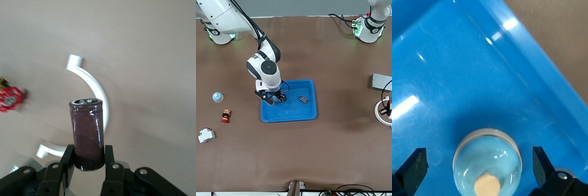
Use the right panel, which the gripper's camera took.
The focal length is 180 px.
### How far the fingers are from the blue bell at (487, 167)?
27 millimetres

